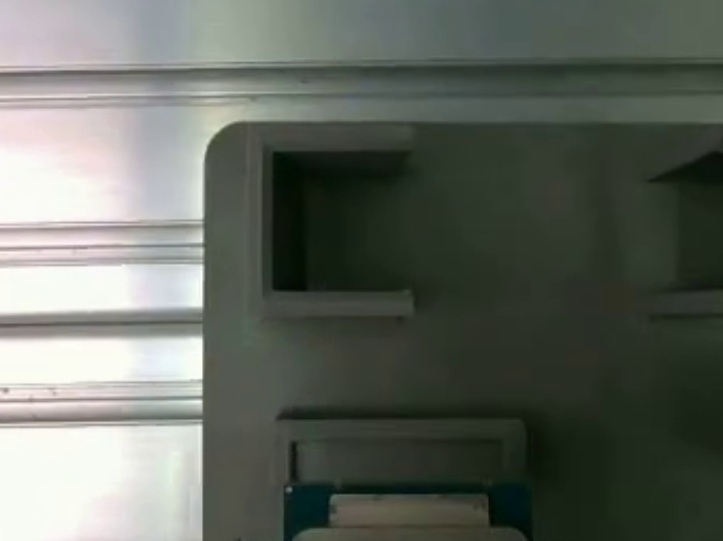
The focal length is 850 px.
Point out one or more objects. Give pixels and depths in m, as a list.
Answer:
- grey plastic parts fixture [598, 375]: 0.206 m

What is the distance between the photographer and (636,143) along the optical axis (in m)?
0.208

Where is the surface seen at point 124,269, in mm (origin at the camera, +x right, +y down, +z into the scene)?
(-59, 0, 211)

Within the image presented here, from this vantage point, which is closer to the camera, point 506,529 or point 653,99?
point 506,529

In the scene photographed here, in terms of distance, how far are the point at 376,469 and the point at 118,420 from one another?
0.218 feet

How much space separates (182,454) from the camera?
20.8cm

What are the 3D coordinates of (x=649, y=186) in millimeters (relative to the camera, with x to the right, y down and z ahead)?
(71, -21, 208)

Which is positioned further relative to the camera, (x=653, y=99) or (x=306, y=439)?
(x=653, y=99)

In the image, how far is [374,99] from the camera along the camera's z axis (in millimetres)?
216

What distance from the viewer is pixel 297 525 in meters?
0.148

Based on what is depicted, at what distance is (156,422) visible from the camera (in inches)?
8.18

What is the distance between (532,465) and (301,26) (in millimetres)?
123

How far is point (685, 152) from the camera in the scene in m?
0.184

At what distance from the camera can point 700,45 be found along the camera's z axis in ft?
0.709

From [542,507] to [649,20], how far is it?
0.126 metres

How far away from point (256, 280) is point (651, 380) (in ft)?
0.337

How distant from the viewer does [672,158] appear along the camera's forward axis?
0.193 meters

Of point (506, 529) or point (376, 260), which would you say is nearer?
point (506, 529)
